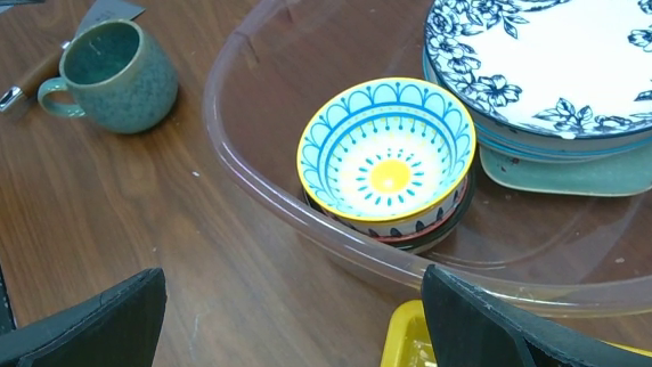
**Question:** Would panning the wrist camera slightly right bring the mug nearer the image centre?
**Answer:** no

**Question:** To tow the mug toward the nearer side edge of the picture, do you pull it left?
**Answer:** yes

